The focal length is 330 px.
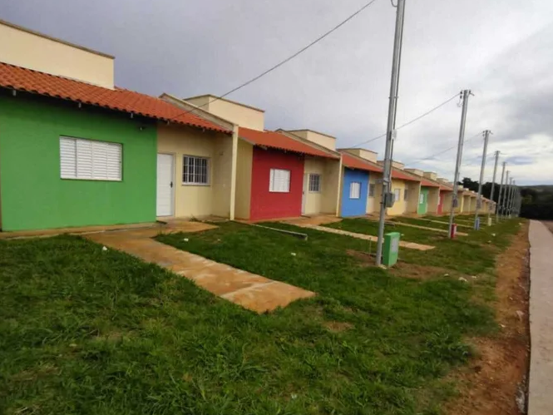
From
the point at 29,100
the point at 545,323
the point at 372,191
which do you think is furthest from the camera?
the point at 372,191

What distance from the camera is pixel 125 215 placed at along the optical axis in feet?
32.3

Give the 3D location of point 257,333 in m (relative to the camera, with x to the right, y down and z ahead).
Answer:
(-0.21, 1.37, 3.58)

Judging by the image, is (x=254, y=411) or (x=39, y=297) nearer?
(x=254, y=411)

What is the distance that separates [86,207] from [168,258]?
13.3ft

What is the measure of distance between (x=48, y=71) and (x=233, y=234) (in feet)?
25.1

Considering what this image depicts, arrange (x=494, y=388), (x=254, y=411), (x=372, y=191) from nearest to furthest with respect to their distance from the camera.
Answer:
(x=254, y=411) < (x=494, y=388) < (x=372, y=191)

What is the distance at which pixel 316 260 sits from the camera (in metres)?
7.43

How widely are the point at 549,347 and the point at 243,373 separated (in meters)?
3.93

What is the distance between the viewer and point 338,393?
2752 mm

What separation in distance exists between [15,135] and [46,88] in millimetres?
1391

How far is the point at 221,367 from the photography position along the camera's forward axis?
2911 millimetres

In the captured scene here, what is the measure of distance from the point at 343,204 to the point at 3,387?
19238 mm

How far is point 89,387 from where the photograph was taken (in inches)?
96.7

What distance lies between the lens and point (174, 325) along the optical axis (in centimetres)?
361

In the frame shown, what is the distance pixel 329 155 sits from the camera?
59.1ft

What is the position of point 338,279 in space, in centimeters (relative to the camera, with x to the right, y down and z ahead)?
(113, 130, 607)

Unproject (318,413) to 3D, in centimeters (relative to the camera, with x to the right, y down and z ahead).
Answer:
(31, 155, 250)

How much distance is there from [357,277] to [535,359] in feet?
9.42

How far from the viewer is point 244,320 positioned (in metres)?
3.88

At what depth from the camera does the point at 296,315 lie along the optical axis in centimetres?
421

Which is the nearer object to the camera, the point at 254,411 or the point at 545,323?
the point at 254,411

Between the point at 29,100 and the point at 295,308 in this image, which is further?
the point at 29,100
